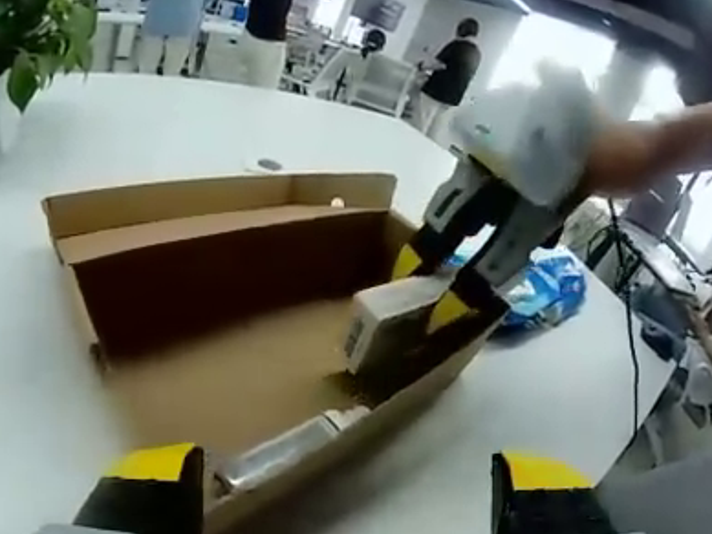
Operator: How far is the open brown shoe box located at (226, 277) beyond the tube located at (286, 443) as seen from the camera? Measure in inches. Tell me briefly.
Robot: Looks like 2.7 inches.
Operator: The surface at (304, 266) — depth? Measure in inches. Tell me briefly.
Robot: Somewhere near 13.0 inches.
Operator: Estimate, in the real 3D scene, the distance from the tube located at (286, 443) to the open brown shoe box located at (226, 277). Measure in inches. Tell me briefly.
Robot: I'd say 5.1 inches.
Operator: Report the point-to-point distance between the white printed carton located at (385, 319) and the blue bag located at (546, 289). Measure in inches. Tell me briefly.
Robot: Somewhere around 13.5 inches.
